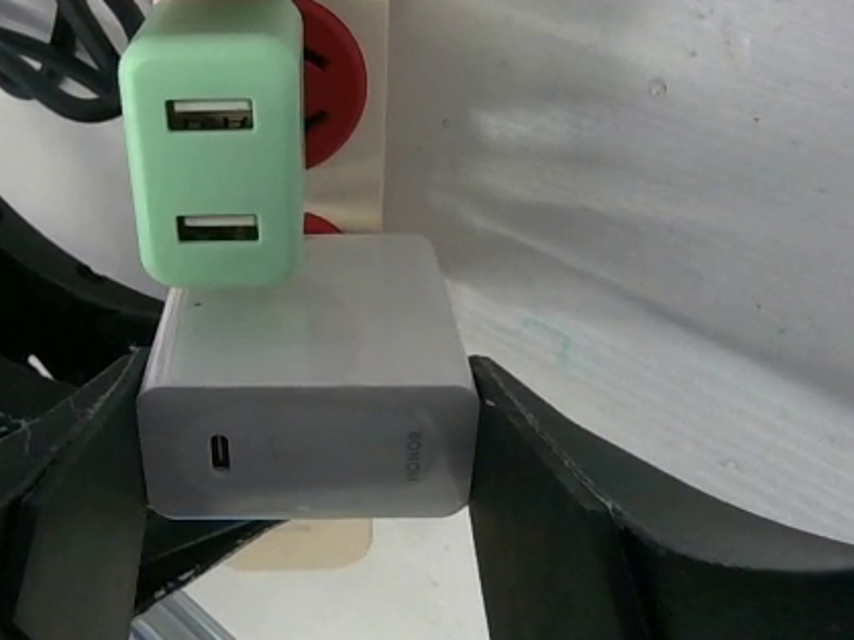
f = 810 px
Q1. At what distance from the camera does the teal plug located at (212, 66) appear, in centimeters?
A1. About 11.2 centimeters

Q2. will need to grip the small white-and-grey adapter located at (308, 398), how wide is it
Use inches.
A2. About 2.0 inches

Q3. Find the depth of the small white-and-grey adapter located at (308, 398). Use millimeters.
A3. About 123 millimeters

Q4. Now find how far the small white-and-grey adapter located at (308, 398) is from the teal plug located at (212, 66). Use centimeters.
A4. About 5.1 centimeters

